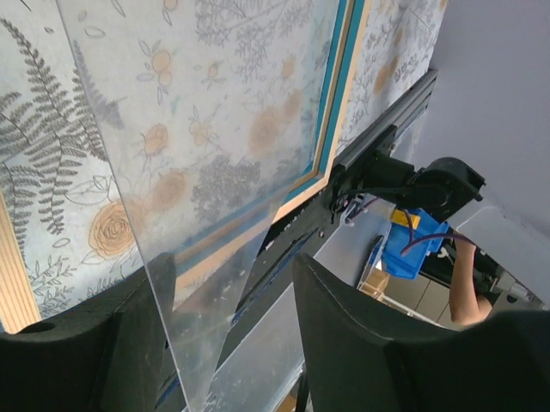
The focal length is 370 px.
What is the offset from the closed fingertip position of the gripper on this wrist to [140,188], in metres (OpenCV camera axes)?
(-0.065, -0.031, 0.069)

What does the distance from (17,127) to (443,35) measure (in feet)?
2.494

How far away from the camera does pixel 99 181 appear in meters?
0.189

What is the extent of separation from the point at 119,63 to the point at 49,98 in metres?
0.038

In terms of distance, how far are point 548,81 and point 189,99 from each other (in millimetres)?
697

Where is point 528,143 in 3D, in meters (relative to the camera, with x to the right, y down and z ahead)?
(0.475, -0.117, 0.740)

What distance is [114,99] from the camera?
17.8cm

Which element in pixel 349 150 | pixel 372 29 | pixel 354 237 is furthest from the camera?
pixel 354 237

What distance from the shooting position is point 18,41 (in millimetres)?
133

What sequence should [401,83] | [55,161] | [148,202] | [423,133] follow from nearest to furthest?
[55,161] < [148,202] < [401,83] < [423,133]

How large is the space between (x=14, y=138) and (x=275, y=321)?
1.475 ft

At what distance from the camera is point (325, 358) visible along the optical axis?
9.6 cm

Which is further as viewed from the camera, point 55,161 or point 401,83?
point 401,83

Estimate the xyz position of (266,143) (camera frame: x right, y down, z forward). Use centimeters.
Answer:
(-0.8, -5.3, 31.9)

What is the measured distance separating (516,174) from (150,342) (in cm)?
86.1

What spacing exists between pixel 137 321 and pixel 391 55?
0.494 m

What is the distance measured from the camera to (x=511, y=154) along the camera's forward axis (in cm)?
76.7

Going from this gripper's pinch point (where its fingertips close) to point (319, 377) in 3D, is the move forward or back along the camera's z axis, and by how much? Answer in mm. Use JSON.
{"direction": "back", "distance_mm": 45}

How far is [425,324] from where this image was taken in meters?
0.077

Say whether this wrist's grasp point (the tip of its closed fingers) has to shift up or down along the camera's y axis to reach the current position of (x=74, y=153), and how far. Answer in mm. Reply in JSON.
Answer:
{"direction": "up", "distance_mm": 46}

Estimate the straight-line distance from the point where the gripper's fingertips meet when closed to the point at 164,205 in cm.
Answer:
11.1

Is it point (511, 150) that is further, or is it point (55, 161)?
point (511, 150)

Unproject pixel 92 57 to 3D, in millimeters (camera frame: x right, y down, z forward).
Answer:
(-83, -67, 160)

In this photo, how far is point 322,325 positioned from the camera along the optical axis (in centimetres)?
9.8

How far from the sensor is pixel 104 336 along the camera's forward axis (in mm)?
68

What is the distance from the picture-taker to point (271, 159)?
33.8 cm

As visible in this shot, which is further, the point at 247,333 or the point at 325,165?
the point at 247,333
